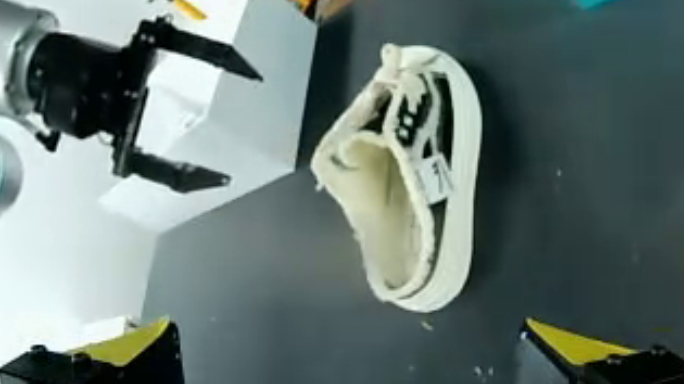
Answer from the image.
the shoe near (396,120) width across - 5.2 in
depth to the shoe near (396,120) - 14.0 in
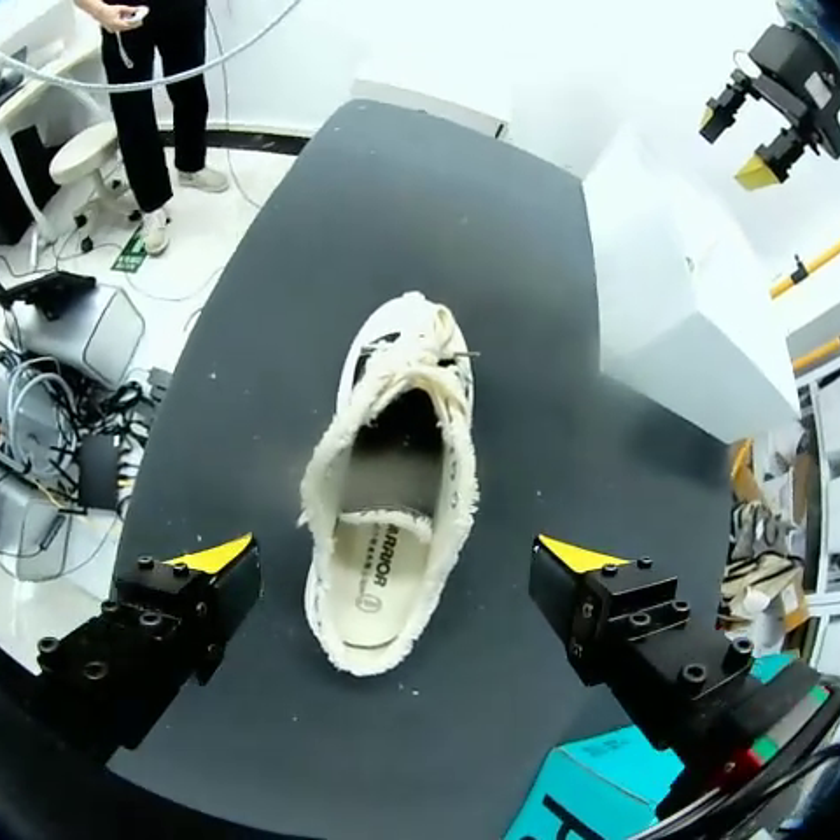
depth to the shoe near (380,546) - 9.3 in
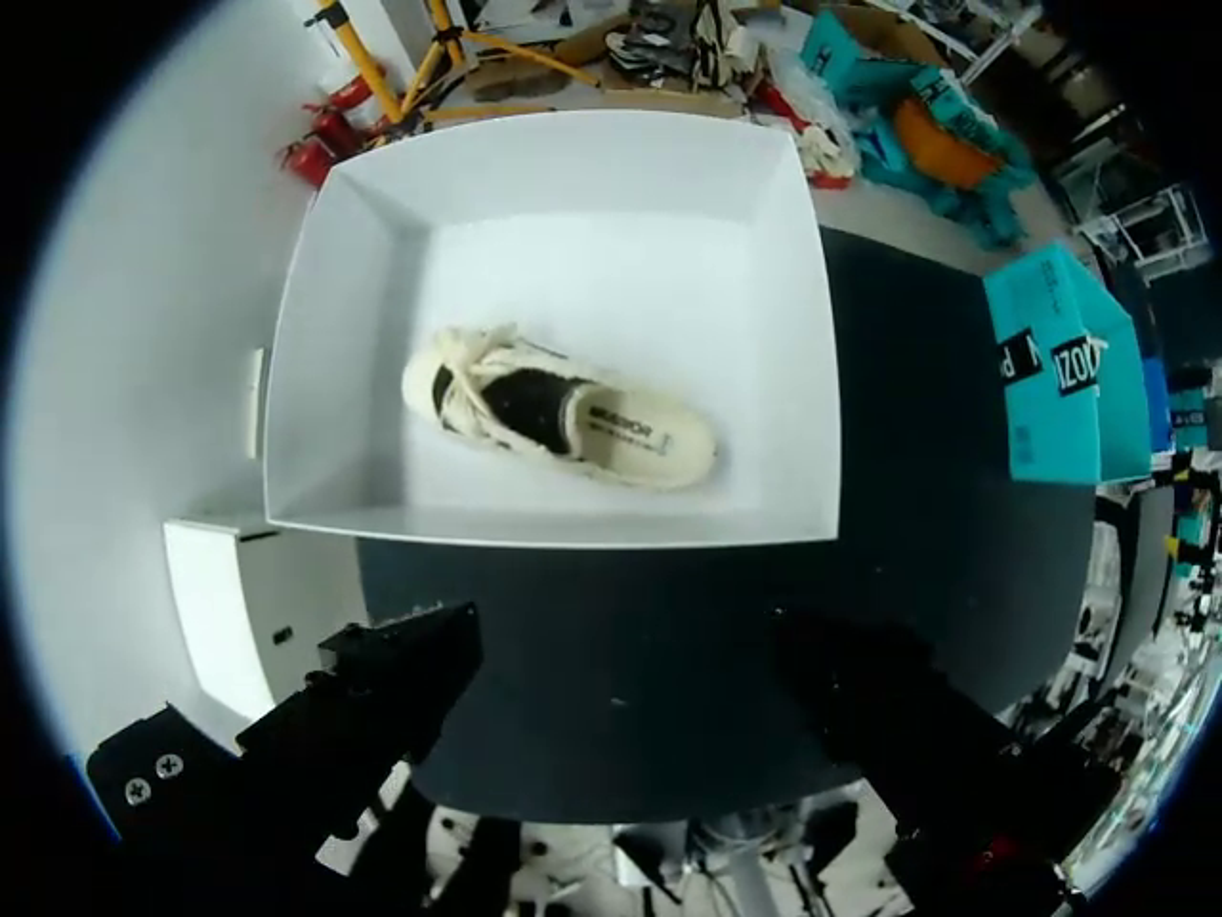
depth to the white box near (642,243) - 13.4 in
